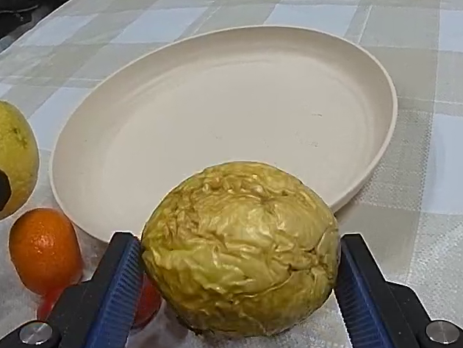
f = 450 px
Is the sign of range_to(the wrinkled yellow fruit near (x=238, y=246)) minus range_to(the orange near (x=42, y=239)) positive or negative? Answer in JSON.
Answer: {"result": "negative"}
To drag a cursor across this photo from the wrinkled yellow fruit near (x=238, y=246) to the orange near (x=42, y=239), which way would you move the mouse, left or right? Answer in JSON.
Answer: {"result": "left"}
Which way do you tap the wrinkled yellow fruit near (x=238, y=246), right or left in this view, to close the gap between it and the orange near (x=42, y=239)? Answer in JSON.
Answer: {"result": "left"}
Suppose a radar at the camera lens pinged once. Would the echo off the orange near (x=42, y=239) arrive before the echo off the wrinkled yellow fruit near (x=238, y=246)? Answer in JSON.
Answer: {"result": "no"}
